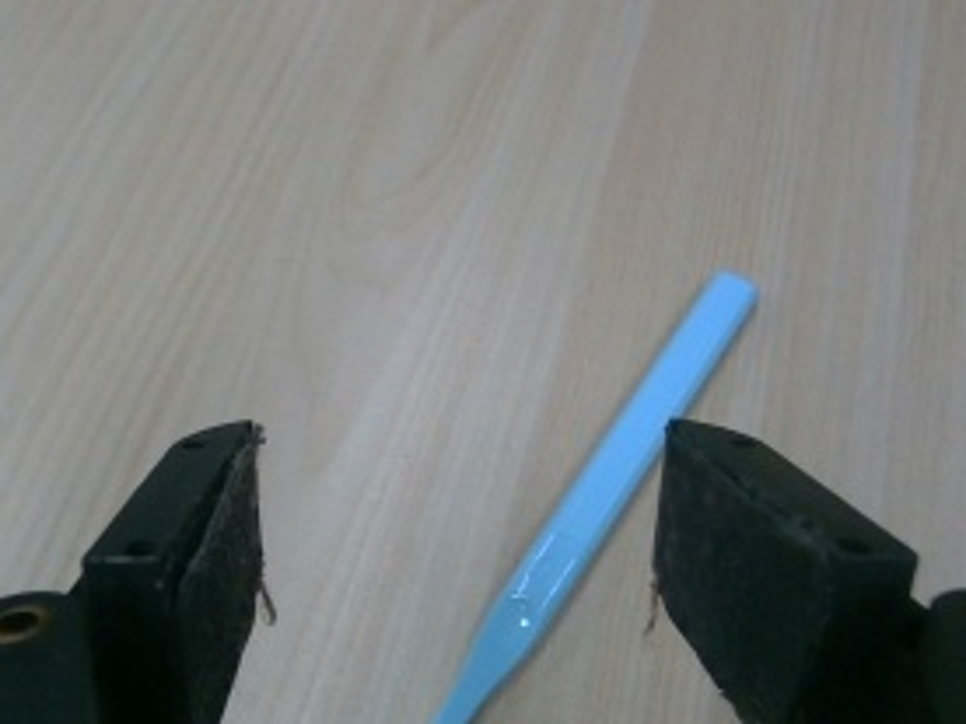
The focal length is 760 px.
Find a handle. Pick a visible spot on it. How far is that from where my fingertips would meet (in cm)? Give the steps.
Where the fingertips would meet: at (463, 470), depth: about 11.4 cm
Handle: at (610, 480), depth: about 18.5 cm
Ahead = object depth - fingertip depth = 18.5 - 11.4 = 7.1 cm
Right of the fingertips: about 4.2 cm
Down from the fingertips: about 0.7 cm
Straight-line distance = sqrt(ahead^2 + right^2 + down^2) = sqrt(7.1^2 + 4.2^2 + 0.7^2) = 8.3 cm
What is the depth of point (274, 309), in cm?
22.5
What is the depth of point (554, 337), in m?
0.21
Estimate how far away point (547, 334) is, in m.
0.21
